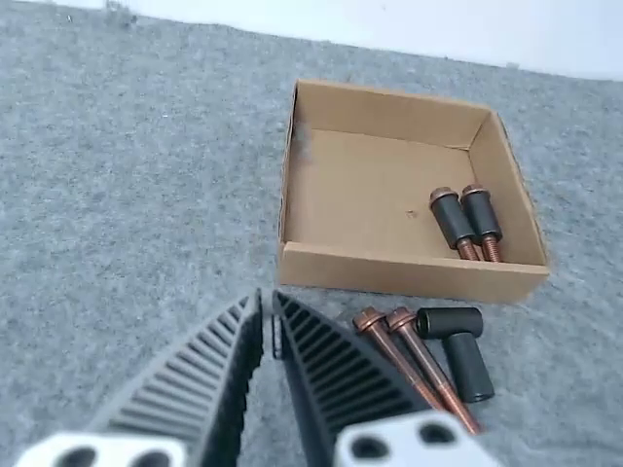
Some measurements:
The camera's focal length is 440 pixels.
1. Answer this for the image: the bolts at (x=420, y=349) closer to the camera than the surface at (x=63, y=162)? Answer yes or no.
Yes
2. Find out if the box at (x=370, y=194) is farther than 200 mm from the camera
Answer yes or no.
Yes
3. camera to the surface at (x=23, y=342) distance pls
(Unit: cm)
It's roughly 22.2 cm from the lens.
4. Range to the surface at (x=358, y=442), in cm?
7.5 cm from the camera.
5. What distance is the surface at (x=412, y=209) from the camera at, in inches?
About 12.2 in from the camera.
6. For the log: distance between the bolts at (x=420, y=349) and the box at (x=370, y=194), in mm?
It comes to 119 mm.
